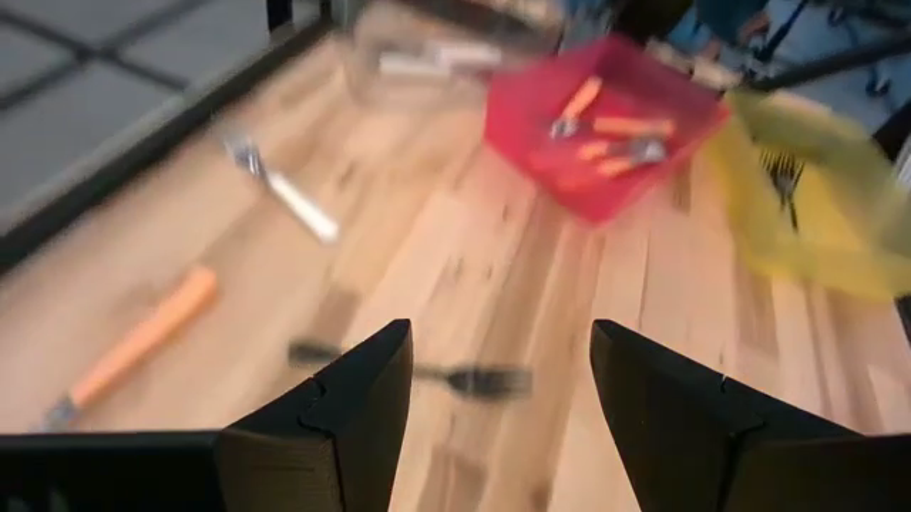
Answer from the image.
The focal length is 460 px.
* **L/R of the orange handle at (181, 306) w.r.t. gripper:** Left.
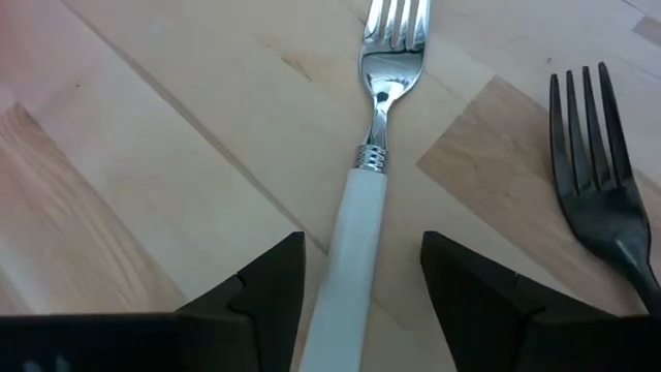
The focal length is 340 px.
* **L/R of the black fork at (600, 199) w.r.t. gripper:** Right.
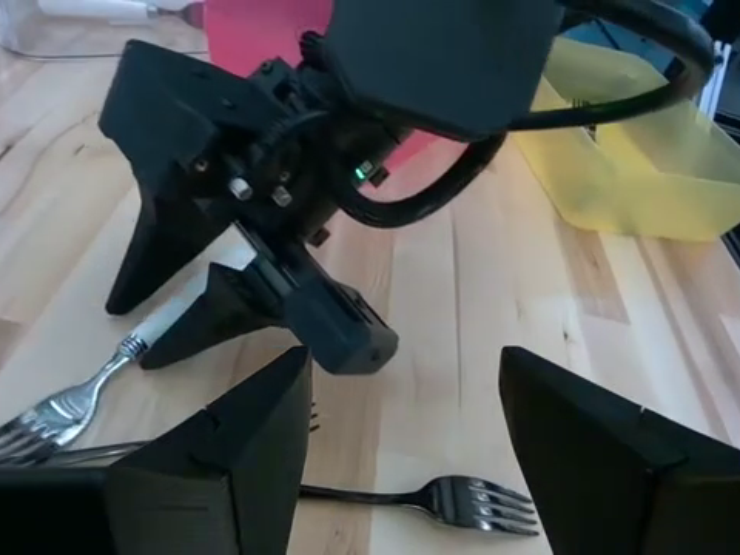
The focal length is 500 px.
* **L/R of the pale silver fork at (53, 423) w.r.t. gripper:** Left.
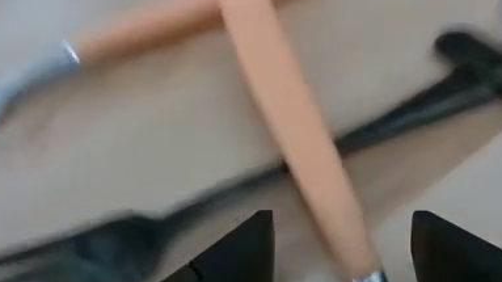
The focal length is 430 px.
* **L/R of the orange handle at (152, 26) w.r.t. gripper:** Left.
